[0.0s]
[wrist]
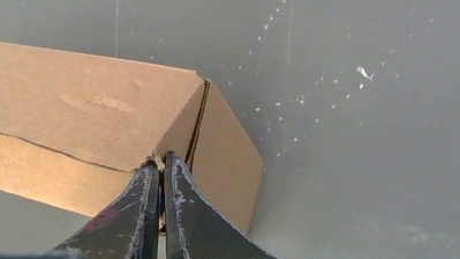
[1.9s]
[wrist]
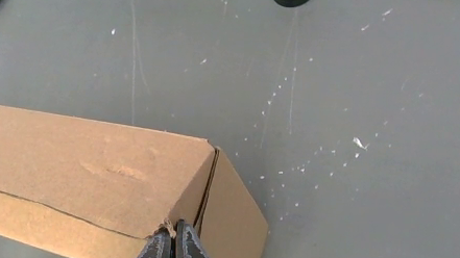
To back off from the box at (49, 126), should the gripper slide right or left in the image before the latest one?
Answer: right
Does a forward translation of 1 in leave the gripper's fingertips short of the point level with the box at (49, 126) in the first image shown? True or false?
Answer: false
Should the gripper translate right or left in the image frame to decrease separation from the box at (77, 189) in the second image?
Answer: left
